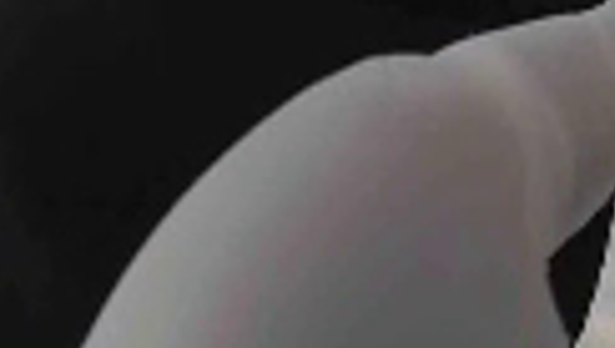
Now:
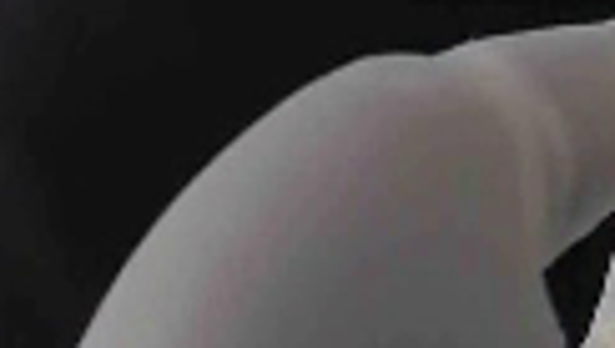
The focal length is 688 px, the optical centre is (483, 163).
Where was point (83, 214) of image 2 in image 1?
[44, 197]
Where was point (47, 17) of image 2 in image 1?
out of view
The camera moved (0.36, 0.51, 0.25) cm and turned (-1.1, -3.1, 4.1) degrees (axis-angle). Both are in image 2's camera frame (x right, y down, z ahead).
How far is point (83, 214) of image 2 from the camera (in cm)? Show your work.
Same point in image 1: (44, 197)
Lens distortion: too large to triangulate
Depth by eye ≈ 84.3 cm
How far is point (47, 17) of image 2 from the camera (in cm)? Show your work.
Same point in image 1: out of view, so can't triangulate
Depth by eye ≈ 100.7 cm
